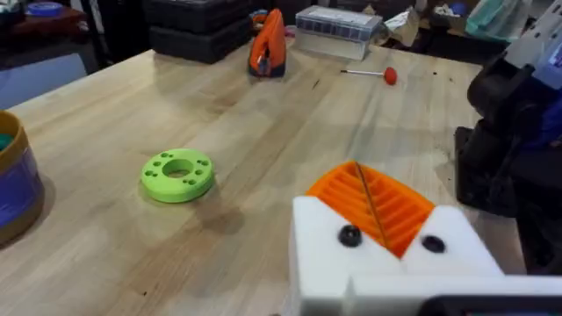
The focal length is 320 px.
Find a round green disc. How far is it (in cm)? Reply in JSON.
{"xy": [178, 171], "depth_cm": 42.5}
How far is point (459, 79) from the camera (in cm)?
75.5
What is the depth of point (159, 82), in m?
0.642
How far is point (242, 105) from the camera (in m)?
0.587
